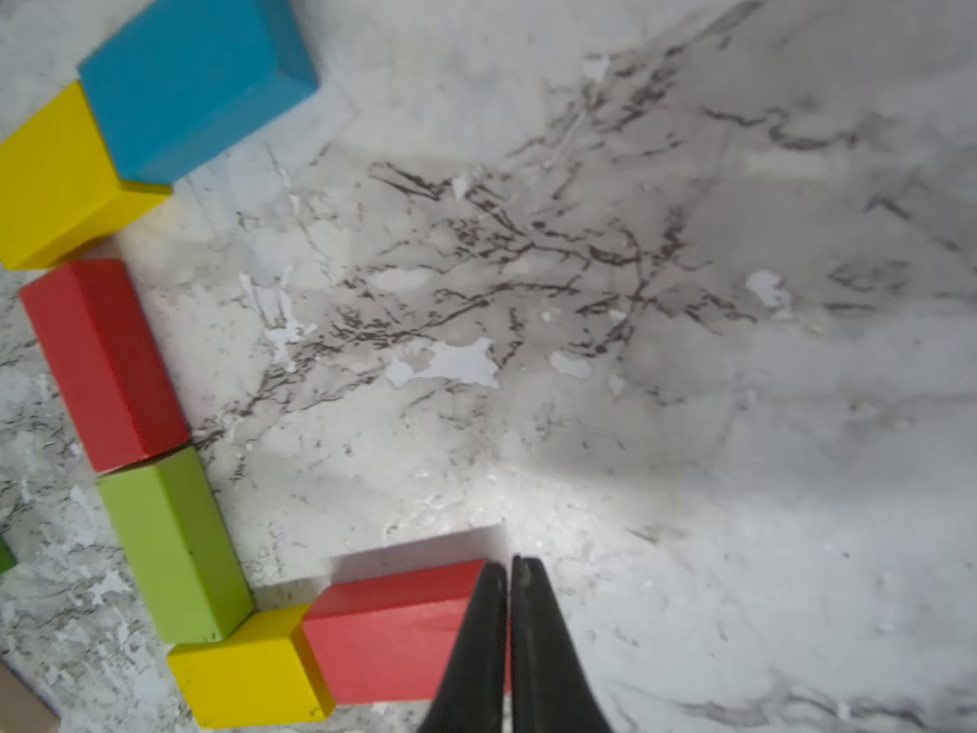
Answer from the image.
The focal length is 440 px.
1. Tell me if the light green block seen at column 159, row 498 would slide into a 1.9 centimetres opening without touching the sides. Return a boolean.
false
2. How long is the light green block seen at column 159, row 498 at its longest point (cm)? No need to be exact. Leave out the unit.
6
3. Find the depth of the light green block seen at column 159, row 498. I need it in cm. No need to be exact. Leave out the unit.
14
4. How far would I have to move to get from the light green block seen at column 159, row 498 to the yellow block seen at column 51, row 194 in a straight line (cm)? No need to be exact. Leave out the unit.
9
